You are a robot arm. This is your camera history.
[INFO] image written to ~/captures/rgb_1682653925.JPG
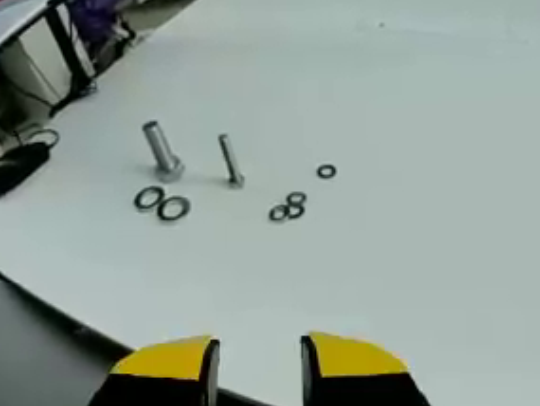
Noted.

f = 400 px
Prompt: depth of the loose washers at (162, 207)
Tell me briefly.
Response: 40.0 cm.

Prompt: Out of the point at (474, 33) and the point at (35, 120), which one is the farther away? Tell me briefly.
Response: It's the point at (35, 120).

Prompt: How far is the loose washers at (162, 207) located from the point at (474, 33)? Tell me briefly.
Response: About 53.7 cm.

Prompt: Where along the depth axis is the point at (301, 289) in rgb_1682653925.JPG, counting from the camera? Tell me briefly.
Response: It's roughly 30.9 cm from the lens.

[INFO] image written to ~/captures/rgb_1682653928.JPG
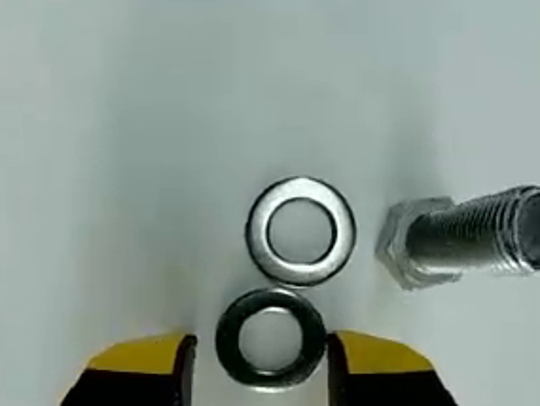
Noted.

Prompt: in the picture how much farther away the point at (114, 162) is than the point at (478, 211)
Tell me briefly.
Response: It's 5.4 cm deeper.

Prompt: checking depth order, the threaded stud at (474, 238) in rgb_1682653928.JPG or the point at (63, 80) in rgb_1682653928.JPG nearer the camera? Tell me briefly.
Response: It looks like the threaded stud at (474, 238) in rgb_1682653928.JPG is nearer.

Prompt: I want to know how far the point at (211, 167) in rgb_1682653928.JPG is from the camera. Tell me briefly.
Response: It's 13.8 cm away.

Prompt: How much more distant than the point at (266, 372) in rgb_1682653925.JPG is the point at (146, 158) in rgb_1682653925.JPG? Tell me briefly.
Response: Around 20.1 cm, I think.

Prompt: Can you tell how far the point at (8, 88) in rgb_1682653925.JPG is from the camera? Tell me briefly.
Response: I'd say 217.2 cm.

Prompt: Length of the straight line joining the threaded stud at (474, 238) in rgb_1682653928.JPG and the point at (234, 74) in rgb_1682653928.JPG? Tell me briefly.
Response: Roughly 10.2 cm in a straight line.

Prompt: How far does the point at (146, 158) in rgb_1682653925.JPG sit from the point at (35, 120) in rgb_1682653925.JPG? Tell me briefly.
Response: roughly 230.9 cm

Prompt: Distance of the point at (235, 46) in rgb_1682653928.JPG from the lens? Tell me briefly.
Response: Maybe 14.5 cm.

